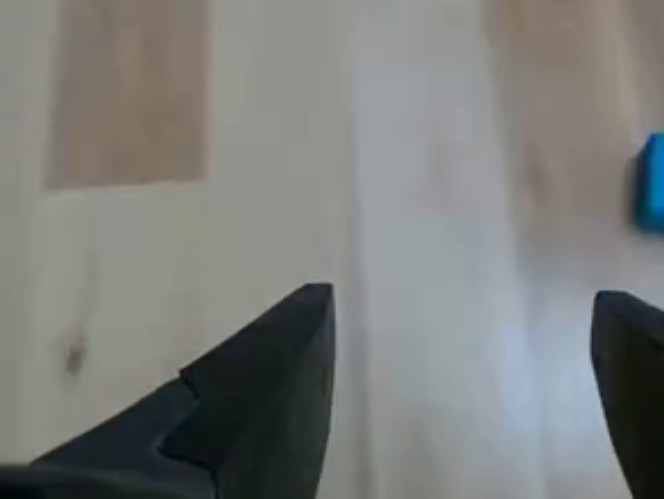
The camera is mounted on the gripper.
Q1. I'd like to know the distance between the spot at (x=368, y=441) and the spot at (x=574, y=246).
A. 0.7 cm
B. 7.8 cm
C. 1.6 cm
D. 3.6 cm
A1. B

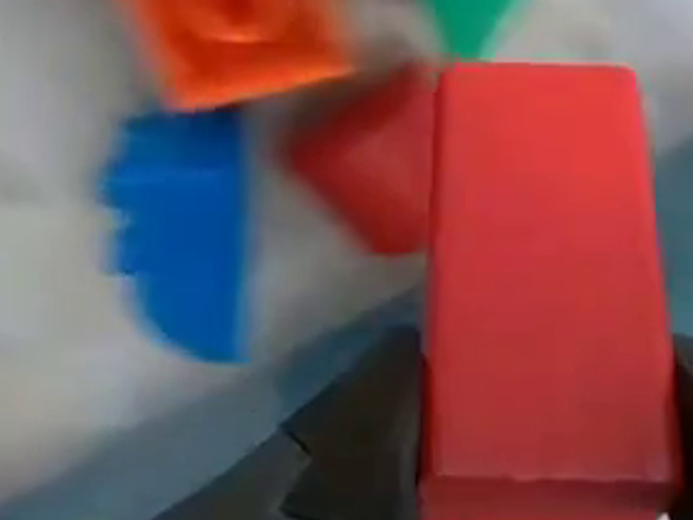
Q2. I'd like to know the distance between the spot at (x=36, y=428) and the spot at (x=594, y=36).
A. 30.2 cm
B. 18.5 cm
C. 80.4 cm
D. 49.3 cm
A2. B

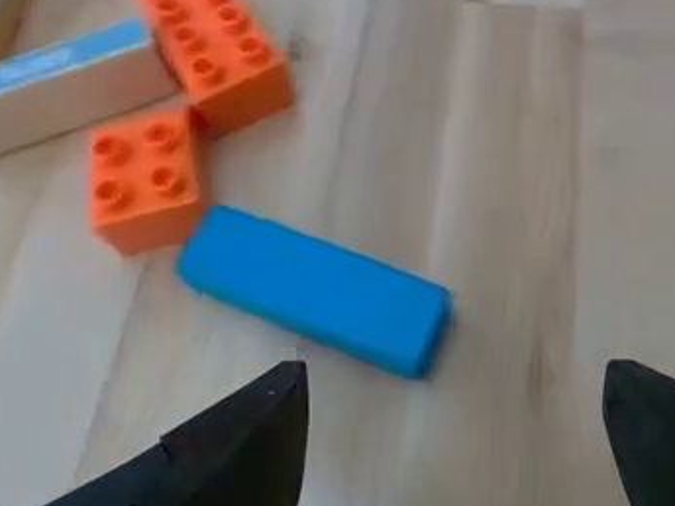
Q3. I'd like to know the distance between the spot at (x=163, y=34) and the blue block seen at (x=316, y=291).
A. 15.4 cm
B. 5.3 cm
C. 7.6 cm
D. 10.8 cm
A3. D

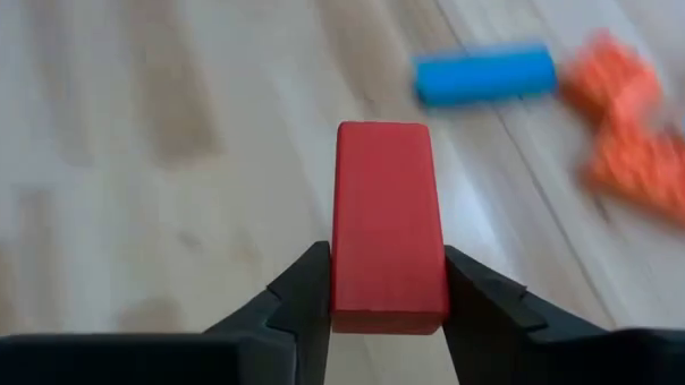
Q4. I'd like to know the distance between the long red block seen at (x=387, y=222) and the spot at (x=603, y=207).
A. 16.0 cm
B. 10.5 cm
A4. A

